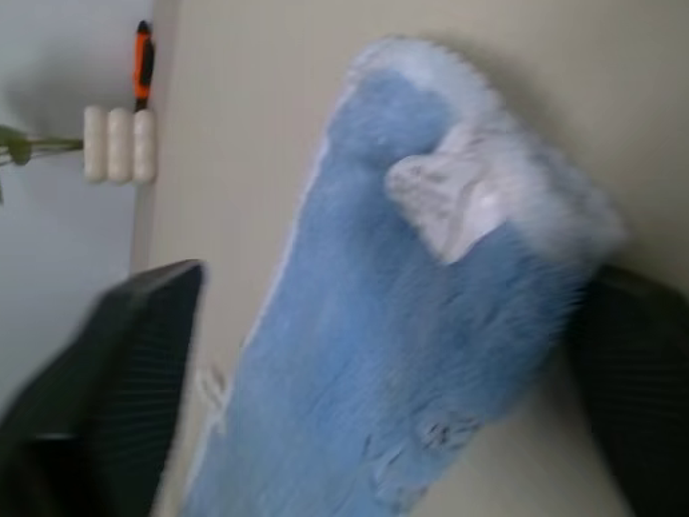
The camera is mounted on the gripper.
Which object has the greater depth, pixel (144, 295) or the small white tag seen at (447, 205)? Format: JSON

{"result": "small white tag seen at (447, 205)"}

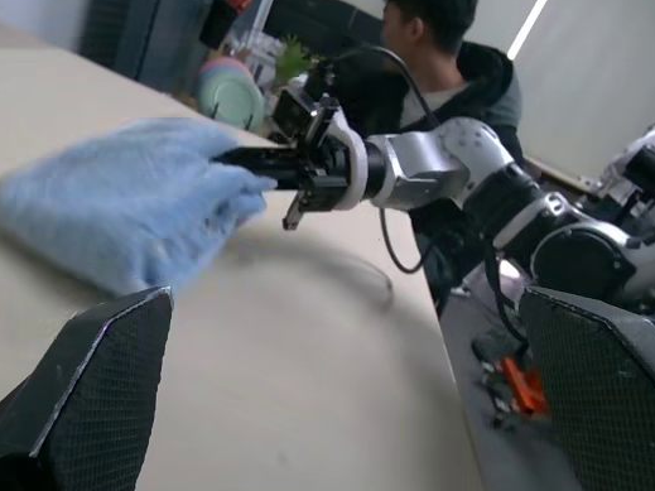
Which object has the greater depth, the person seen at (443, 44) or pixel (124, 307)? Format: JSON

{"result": "person seen at (443, 44)"}

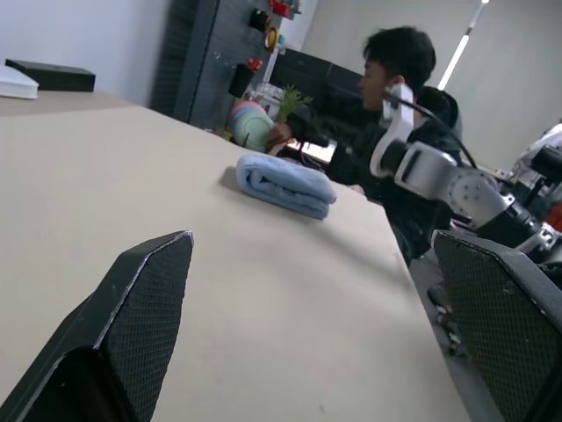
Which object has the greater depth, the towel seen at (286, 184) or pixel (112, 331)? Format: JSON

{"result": "towel seen at (286, 184)"}

